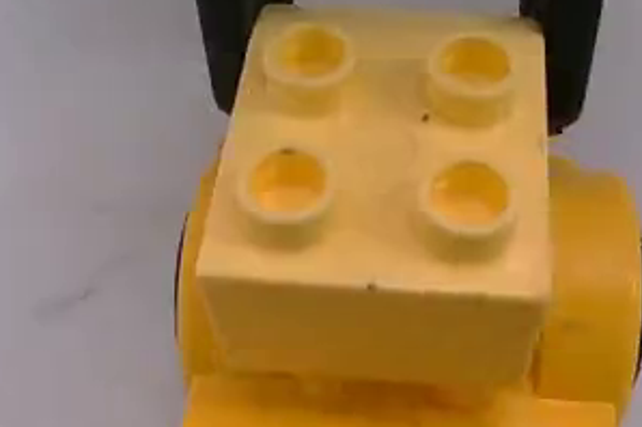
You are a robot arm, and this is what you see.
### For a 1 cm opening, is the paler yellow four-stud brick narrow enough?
no

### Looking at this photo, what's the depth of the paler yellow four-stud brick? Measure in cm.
approximately 8.2 cm

